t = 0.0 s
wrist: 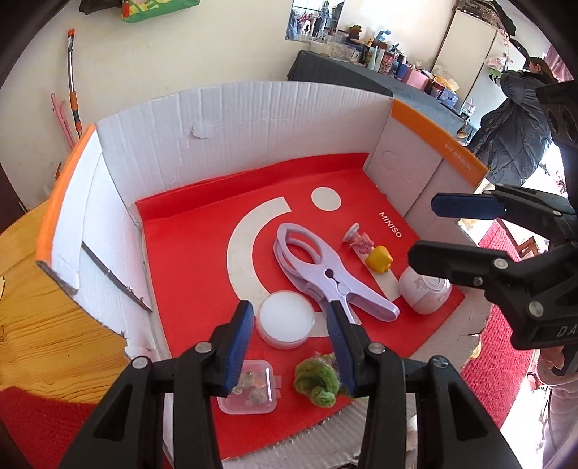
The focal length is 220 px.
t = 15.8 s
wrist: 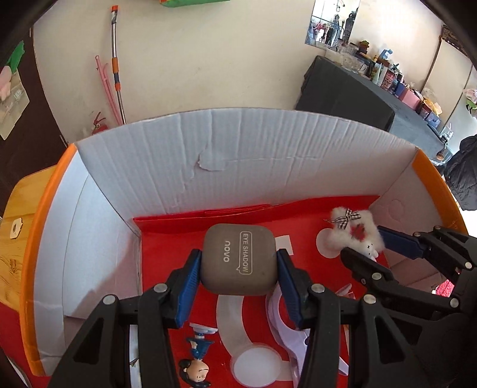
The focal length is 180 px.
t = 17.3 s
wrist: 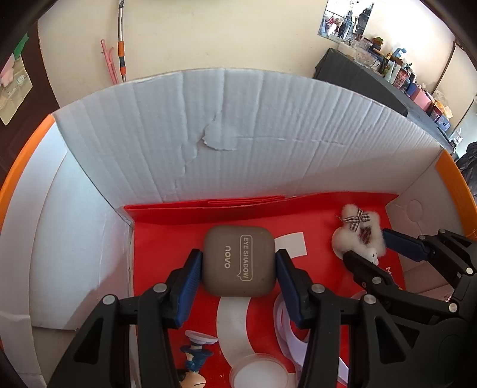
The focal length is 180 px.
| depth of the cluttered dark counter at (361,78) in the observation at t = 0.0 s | 61.2 cm |
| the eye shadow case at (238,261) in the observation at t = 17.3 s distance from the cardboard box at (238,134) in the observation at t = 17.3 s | 7.2 cm |
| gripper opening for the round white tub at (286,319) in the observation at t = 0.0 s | 3.8 cm |
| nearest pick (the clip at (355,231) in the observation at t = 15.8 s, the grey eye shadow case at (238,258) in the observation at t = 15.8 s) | The grey eye shadow case |
